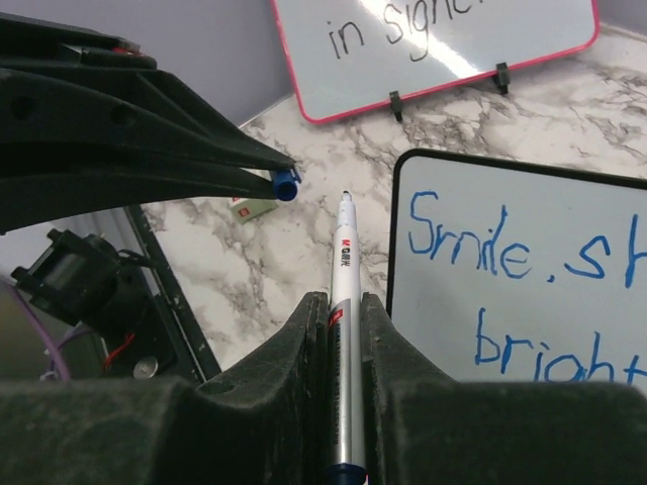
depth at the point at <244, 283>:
54.7 centimetres
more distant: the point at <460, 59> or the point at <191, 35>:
the point at <191, 35>
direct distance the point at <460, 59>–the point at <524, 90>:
10.0 centimetres
